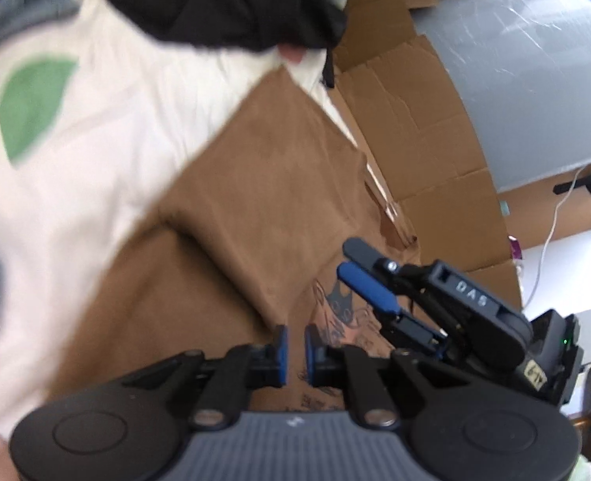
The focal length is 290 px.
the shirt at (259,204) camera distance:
18.9 centimeters
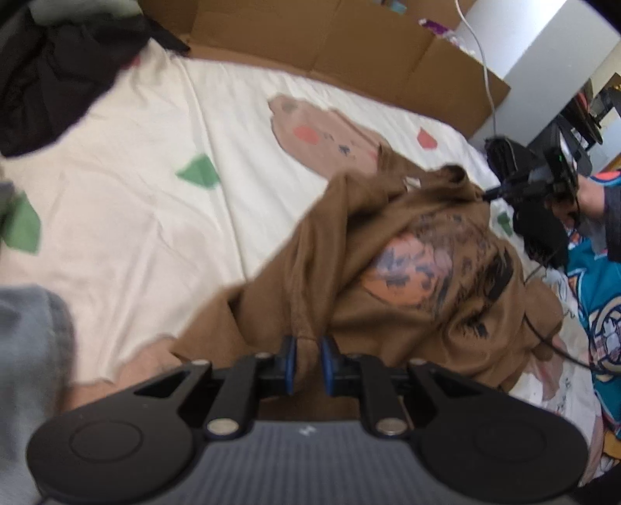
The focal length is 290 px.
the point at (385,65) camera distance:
50.3 centimeters
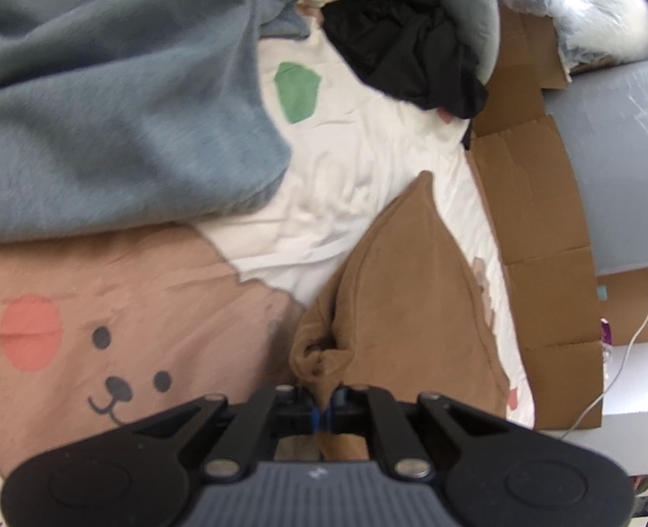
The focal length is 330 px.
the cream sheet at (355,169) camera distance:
28.6 centimeters
